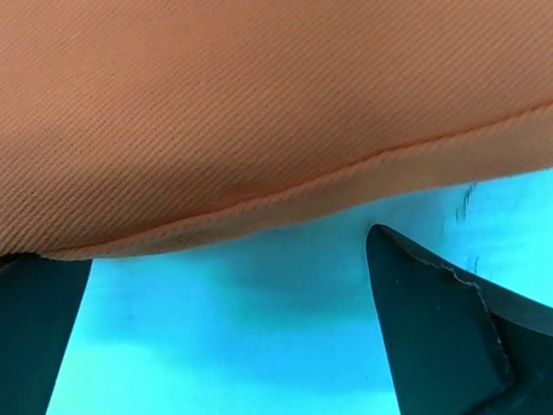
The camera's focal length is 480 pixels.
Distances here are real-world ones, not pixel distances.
[INFO] dist the spot at pixel <391, 249> to the spot at pixel <223, 316>: 6.6 centimetres
[INFO] distance camera to the spot at pixel <36, 245>: 11.4 centimetres
[INFO] the hem at <347, 171> depth estimate: 11.5 centimetres
[INFO] nearer to lens (the spot at pixel <391, 249> / the spot at pixel <223, 316>): the spot at pixel <391, 249>
[INFO] which nearer the spot at pixel <1, 207> vs the spot at pixel <513, 224>: the spot at pixel <1, 207>
[INFO] point-to-point distance the hem at <347, 171>–the spot at pixel <513, 224>: 6.3 centimetres
